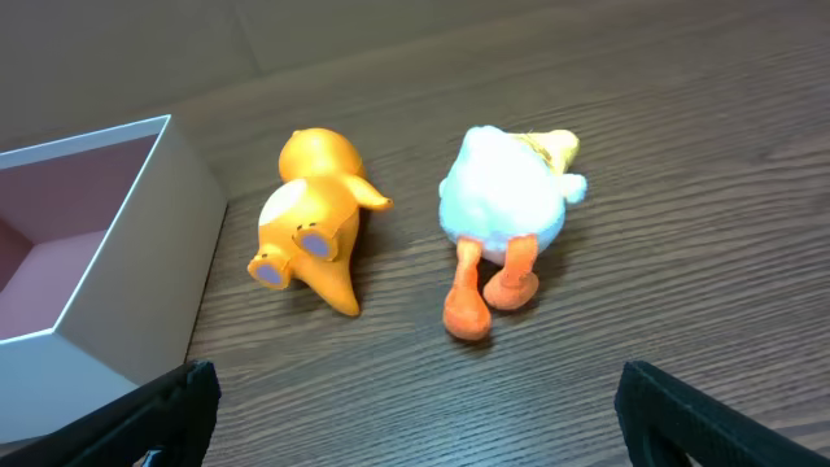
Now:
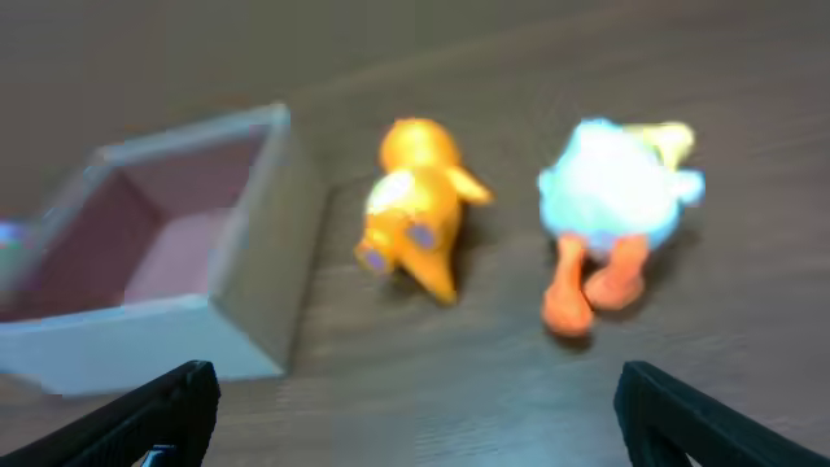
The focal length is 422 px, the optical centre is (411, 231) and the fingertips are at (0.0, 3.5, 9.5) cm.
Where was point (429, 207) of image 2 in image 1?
[325, 216]
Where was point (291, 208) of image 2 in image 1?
[177, 223]
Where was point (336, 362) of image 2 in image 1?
[234, 387]
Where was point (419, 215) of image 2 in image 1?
[314, 226]
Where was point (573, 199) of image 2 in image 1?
[467, 203]
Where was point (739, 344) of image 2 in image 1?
[631, 333]
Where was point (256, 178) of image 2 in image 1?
[128, 192]
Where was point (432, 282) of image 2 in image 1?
[331, 293]
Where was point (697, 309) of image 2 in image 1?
[585, 303]
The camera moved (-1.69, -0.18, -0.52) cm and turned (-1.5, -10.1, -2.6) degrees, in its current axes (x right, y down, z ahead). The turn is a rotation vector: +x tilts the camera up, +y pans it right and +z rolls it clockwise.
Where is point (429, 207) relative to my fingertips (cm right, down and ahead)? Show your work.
Match in image 1: (325, 216)
Lens distortion: small
Corrected for the turn = (325, 216) rotated by (1.5, 10.1, 2.6) degrees = (401, 203)
Parallax in x = 401 - 429 = -28 px
Pixels from centre = 401 - 411 = -10 px
Depth = (focal length * move right - pixels from centre * move ahead) / parallax = (422 * (-1.69) - (-10) * (-0.52)) / (-28) = (-713.18 - 5.2) / (-28) = -718.38 / (-28) = 25.7 cm
Right of the camera = (x - centre x) * depth / focal length = (429 - 411) * 25.7 / 422 = 1.1 cm
Down from the camera = (y - centre y) * depth / focal length = (207 - 231) * 25.7 / 422 = -1.5 cm
Offset = (right, down, depth) - fingertips = (1.1, -1.5, 25.7) - (0.0, 3.5, 9.5) = (1.1, -5.0, 16.2) cm
Between the fingers? no
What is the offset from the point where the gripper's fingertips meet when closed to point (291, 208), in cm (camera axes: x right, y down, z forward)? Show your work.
Match in image 1: (177, 223)
Lens distortion: small
Corrected for the turn = (177, 223) rotated by (1.5, 10.1, 2.6) degrees = (267, 205)
Parallax in x = 267 - 291 = -24 px
Pixels from centre = 267 - 411 = -144 px
Depth = (focal length * move right - pixels from centre * move ahead) / parallax = (422 * (-1.69) - (-144) * (-0.52)) / (-24) = (-713.18 - 74.88) / (-24) = -788.06 / (-24) = 32.8 cm
Right of the camera = (x - centre x) * depth / focal length = (291 - 411) * 32.8 / 422 = -9.3 cm
Down from the camera = (y - centre y) * depth / focal length = (208 - 231) * 32.8 / 422 = -1.8 cm
Offset = (right, down, depth) - fingertips = (-9.3, -1.8, 32.8) - (0.0, 3.5, 9.5) = (-9.3, -5.3, 23.3) cm
Between the fingers? no
